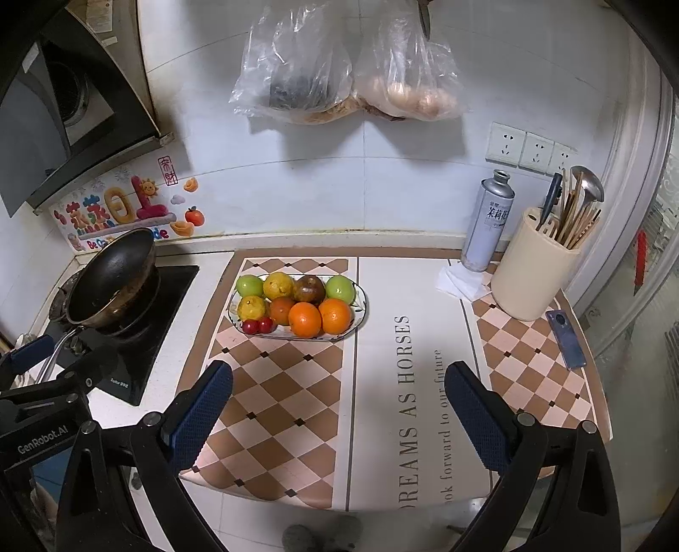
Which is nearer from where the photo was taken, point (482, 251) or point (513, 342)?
point (513, 342)

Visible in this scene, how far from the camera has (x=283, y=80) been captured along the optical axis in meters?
0.283

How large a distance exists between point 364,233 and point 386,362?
0.323m

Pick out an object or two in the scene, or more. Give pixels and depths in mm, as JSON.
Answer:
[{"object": "wok", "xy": [113, 276], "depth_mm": 540}, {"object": "mat", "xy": [280, 408], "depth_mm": 399}, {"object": "oval plate", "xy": [361, 312], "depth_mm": 494}]

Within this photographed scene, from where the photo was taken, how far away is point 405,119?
1.379 feet

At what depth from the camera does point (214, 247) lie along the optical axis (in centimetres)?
68.1

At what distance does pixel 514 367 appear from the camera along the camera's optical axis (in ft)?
1.341

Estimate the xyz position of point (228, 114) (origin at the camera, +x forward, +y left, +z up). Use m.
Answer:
(0.418, 0.224, 0.356)

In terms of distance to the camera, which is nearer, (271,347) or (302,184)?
(271,347)

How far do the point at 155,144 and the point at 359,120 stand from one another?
1.352 feet

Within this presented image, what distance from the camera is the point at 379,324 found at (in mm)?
503

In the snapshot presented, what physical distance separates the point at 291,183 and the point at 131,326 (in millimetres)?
498

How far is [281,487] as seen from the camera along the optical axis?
30.6 centimetres

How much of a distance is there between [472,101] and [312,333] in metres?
0.540

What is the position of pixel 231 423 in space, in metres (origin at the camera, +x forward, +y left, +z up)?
(0.377, 0.180, -0.229)

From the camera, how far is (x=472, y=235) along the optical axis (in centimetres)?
53.7

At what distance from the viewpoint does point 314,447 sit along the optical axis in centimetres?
35.3

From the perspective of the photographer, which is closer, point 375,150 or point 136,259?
point 375,150
